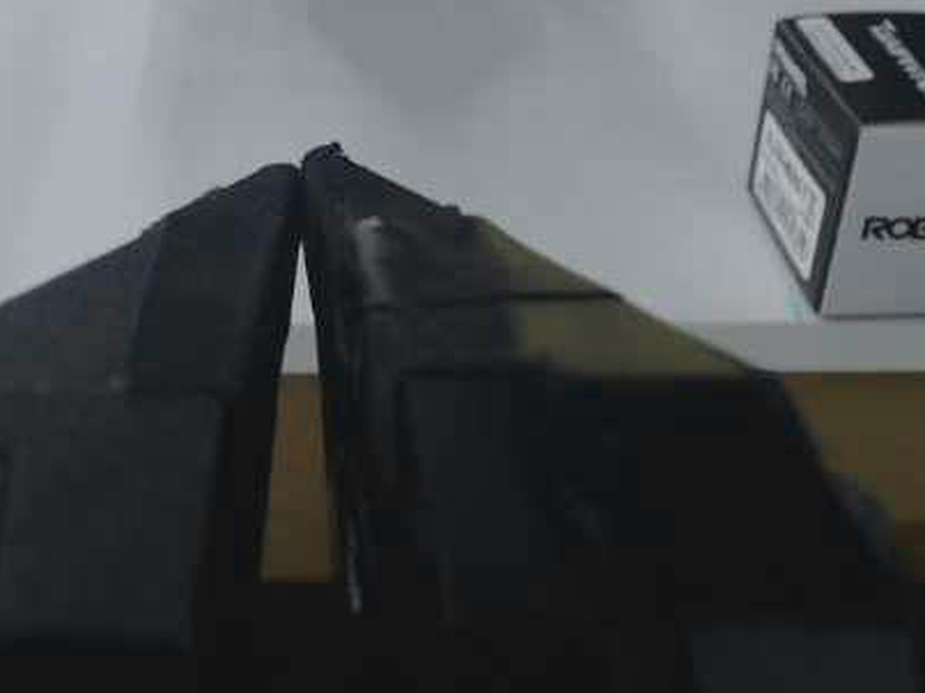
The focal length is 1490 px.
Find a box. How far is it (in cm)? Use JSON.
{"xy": [880, 164], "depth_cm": 34.1}
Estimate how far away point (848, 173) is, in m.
0.343
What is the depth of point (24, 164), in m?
0.429
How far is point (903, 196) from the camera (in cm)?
34.5
